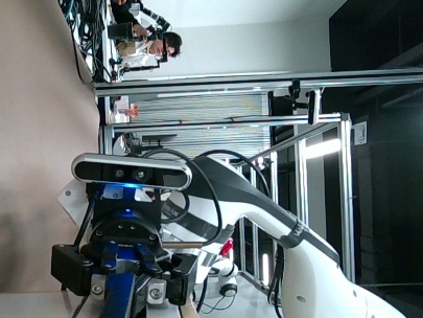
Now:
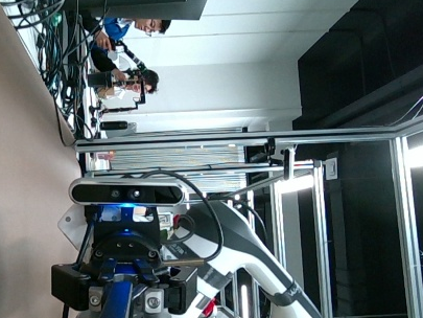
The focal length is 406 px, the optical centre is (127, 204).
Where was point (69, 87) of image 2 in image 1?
[87, 23]
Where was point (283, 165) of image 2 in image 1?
[308, 110]
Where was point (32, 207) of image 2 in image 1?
[48, 126]
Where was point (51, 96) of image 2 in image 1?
[68, 27]
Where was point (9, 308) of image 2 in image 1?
[24, 210]
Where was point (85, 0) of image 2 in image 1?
out of view
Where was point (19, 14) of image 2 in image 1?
out of view
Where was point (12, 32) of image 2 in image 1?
out of view
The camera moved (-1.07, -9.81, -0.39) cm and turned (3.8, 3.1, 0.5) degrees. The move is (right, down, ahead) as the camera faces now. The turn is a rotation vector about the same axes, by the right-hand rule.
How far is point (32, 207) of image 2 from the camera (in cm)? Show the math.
Same point in image 1: (48, 126)
Lens distortion: small
Without the rotation = (48, 126) rotated by (-3.8, -3.1, -0.5) degrees = (25, 154)
Disparity in y = 154 − 207 = -53 px
Pixels from centre = 154 − 204 = -50 px
Depth = (focal length × move down − pixels from centre × move ahead) ÷ disparity = (406 × (-9.81) − (-50) × (-0.39)) ÷ (-53) = (-3982.86 − 19.5) ÷ (-53) = -4002.36 ÷ (-53) = 75.5 cm
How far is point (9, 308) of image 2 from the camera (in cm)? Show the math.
Same point in image 1: (24, 210)
Lens distortion: small
Without the rotation = (24, 210) rotated by (-3.8, -3.1, -0.5) degrees = (0, 238)
Disparity in y = 238 − 308 = -70 px
Pixels from centre = 238 − 204 = 34 px
Depth = (focal length × move down − pixels from centre × move ahead) ÷ disparity = (406 × (-9.81) − 34 × (-0.39)) ÷ (-70) = (-3982.86 − (-13.26)) ÷ (-70) = -3969.6 ÷ (-70) = 56.7 cm
